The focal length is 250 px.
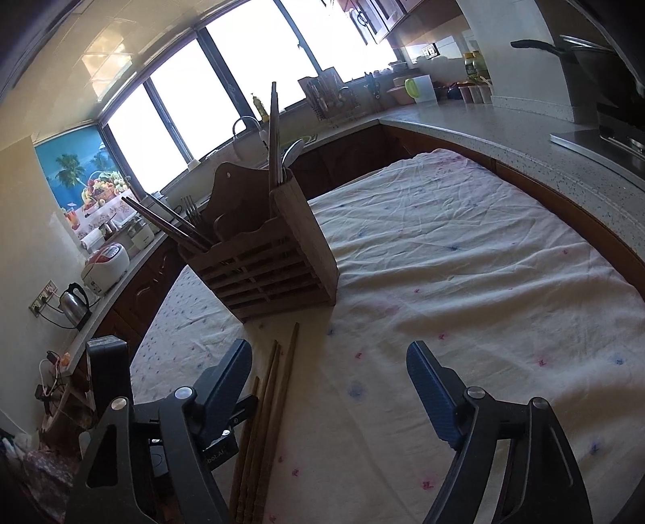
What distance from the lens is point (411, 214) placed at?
341 millimetres

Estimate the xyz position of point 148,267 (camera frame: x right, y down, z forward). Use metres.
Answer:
(-1.007, -0.053, 1.129)

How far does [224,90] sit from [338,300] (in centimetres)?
209.6

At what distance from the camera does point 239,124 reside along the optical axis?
5.211 ft

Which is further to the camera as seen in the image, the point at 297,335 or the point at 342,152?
the point at 342,152

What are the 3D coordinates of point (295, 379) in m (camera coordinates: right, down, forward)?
(-0.030, 0.097, 0.217)

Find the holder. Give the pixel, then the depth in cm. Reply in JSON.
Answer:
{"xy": [265, 258], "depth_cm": 24.3}

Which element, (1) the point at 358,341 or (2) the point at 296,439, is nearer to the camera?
(2) the point at 296,439

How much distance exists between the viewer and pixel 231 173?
252mm

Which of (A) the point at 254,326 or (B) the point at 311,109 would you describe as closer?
(A) the point at 254,326

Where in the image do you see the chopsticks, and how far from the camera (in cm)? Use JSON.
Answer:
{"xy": [265, 407], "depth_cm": 20.2}

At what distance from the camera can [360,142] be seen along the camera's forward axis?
113.5 centimetres

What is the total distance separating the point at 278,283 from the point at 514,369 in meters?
0.237

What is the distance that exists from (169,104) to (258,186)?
224.6 centimetres

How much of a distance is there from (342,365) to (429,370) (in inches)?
5.15

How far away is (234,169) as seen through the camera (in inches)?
9.85

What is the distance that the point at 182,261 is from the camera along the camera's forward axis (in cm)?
140.8

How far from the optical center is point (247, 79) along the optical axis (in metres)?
1.408

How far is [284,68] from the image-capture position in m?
1.376
